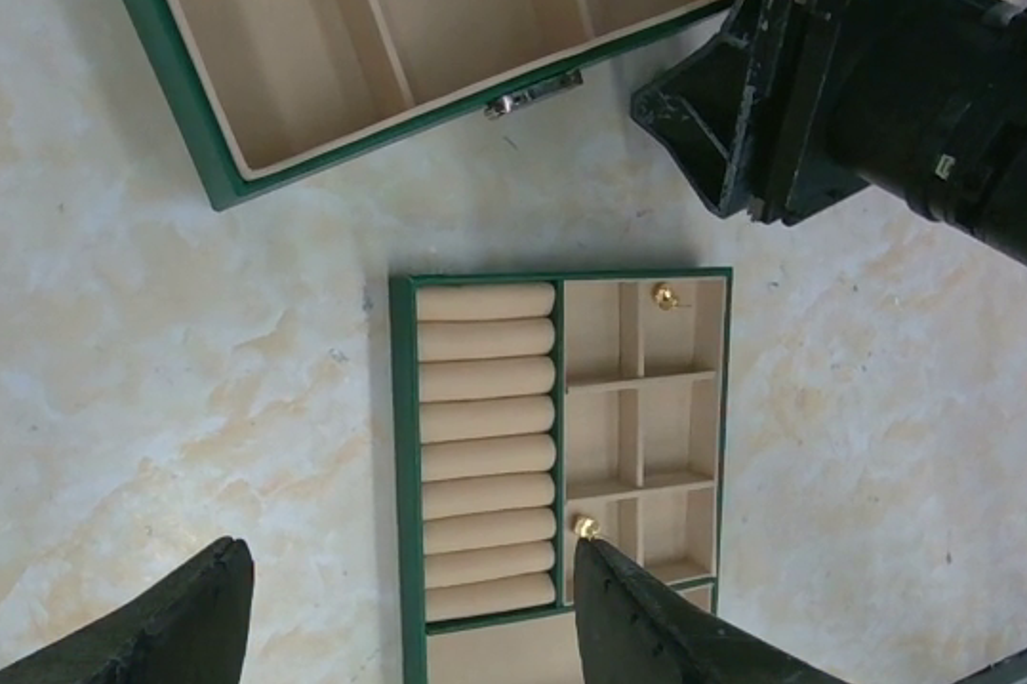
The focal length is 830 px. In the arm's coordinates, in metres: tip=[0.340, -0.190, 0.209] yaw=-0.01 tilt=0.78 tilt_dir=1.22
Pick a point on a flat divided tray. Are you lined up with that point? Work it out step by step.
Flat divided tray: at (412, 620)
Where the gripper would land if lowered vertically: (257, 431)
Offset right in the picture ≈ 0.064 m
Offset up in the picture ≈ -0.083 m
Picture right, in the arm's axes = (cos(yaw), sin(yaw)) = (cos(-0.01), sin(-0.01)) = (1.000, -0.010)
Picture up, in the arm's axes = (-sin(yaw), cos(yaw)) = (0.010, 1.000)
Move = offset right × picture right + offset up × picture up = 0.064 × (1.000, -0.010) + (-0.083) × (0.010, 1.000) = (0.063, -0.084) m
New position = tip + move = (0.340, -0.190) + (0.063, -0.084) = (0.403, -0.274) m
Distance to move = √(0.063² + (-0.084)²) = 0.105 m
Lined up (within 0.02 m)? 0.105 ≥ 0.02, so no
